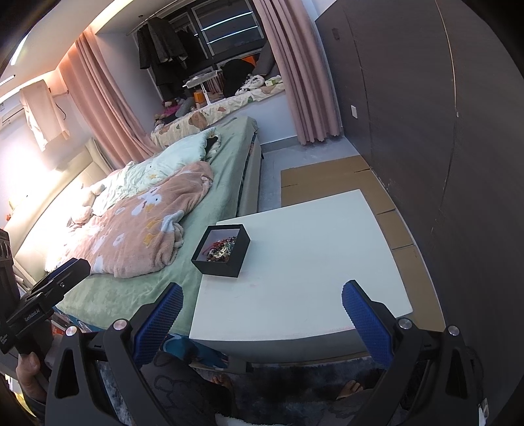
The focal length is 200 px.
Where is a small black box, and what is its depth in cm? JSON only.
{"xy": [230, 268], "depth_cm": 43.2}
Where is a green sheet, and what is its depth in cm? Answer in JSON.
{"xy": [102, 299], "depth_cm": 54.9}
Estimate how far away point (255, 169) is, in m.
1.369
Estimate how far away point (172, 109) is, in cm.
218.7
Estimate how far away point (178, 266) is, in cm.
55.0
